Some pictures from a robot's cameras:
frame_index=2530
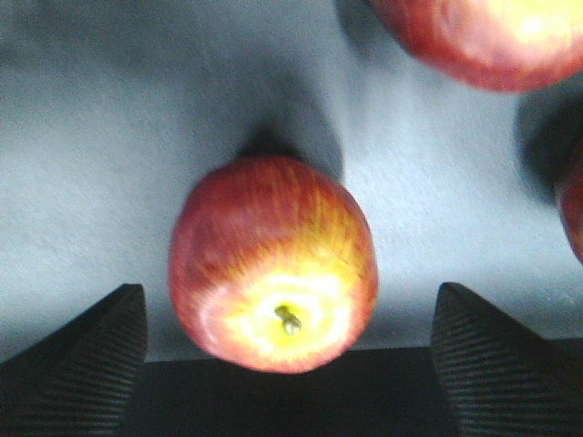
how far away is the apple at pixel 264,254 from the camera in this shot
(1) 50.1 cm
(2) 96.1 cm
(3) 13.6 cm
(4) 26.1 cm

3

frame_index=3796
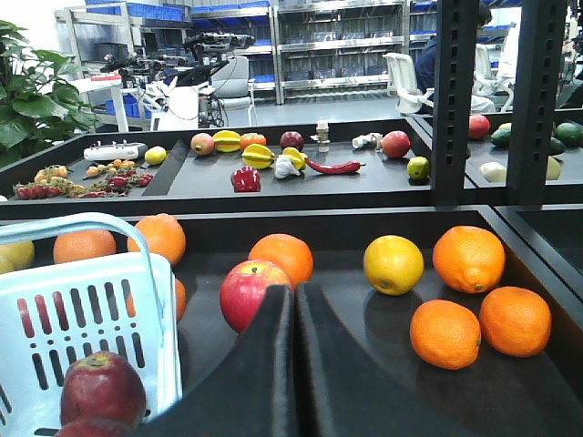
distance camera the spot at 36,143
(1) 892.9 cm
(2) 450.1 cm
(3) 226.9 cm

3

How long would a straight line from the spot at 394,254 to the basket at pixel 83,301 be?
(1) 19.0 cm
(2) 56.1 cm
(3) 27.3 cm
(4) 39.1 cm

4

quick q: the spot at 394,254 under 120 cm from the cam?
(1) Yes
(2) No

1

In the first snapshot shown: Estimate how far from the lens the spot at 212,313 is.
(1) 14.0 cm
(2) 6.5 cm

1

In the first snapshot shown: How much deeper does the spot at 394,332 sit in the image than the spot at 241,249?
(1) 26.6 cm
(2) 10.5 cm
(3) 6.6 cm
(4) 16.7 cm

2

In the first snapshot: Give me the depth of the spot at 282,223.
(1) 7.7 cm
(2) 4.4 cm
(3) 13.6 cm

3

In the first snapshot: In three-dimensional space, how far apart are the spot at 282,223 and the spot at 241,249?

1.5 cm

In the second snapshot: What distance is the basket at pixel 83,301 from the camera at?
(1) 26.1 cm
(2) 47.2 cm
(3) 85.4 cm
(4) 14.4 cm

2

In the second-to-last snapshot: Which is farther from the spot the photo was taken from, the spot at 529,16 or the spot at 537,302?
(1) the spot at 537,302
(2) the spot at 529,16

1

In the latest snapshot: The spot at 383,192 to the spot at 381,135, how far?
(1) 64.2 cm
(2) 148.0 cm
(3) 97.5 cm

1

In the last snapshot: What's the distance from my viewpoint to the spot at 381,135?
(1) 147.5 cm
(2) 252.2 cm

1

